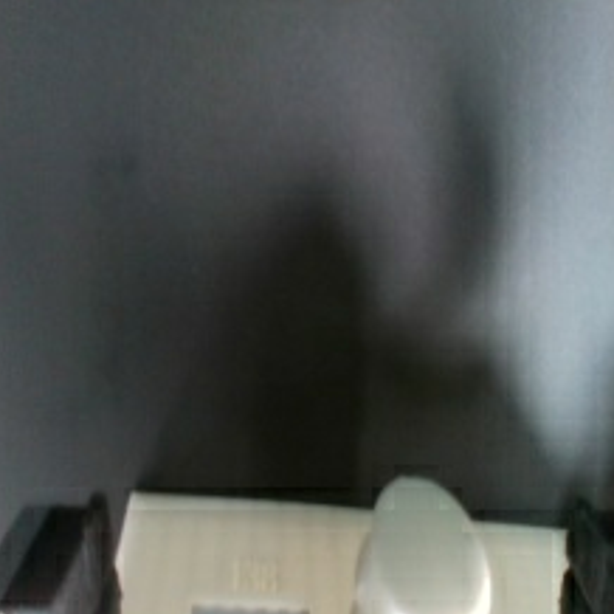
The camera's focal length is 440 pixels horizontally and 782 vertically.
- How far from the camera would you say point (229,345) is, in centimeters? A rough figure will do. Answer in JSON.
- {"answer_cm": 10}
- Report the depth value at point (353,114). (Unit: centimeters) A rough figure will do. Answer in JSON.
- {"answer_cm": 8}
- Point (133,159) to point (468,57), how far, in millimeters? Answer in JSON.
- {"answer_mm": 63}
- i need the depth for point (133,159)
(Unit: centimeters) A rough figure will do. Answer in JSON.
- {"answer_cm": 8}
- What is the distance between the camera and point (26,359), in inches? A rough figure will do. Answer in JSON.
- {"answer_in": 4}
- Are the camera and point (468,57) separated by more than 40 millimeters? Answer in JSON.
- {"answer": true}
